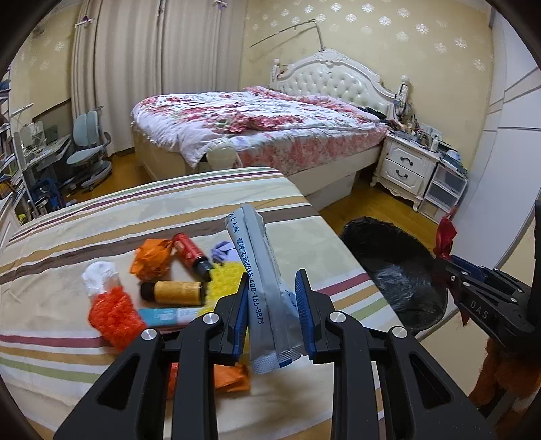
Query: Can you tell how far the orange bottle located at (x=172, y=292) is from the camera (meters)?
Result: It's 0.177 meters away.
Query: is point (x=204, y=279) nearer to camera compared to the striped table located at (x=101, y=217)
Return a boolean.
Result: true
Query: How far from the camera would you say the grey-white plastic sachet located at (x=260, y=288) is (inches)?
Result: Close to 4.1 inches.
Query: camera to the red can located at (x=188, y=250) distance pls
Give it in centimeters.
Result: I'd say 22.0 centimeters.
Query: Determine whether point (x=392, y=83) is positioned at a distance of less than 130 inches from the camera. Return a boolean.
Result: true
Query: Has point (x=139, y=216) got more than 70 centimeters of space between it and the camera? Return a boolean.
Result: false
